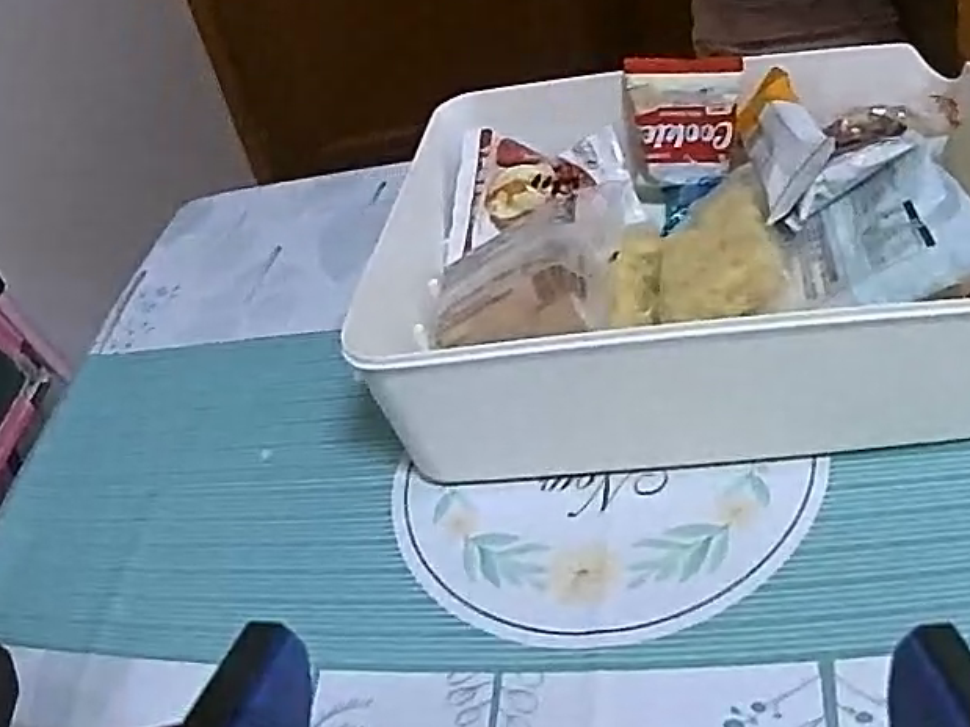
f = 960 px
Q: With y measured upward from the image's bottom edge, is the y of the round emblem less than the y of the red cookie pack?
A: yes
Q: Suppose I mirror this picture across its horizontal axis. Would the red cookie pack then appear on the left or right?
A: right
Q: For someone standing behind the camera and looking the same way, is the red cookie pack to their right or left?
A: right
